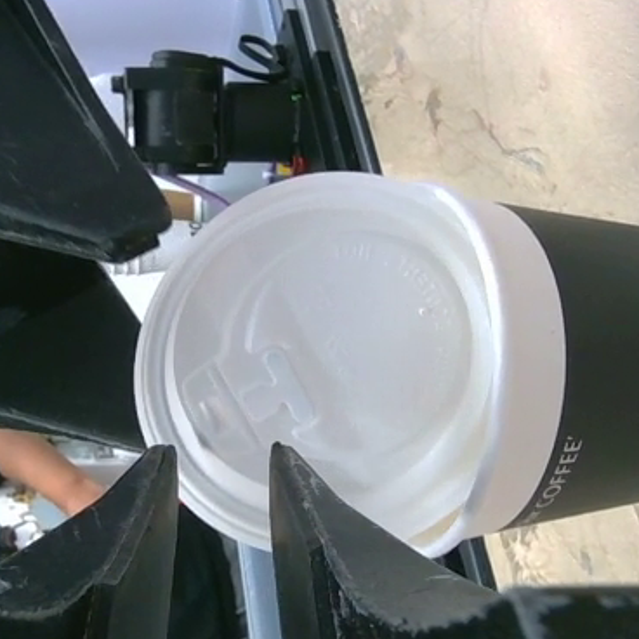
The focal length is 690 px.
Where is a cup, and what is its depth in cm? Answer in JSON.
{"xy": [570, 356], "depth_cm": 13.1}
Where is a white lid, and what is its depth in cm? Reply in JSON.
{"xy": [315, 323], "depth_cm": 15.3}
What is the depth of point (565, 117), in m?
0.26
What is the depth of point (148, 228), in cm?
11.0
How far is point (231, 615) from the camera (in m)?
1.04
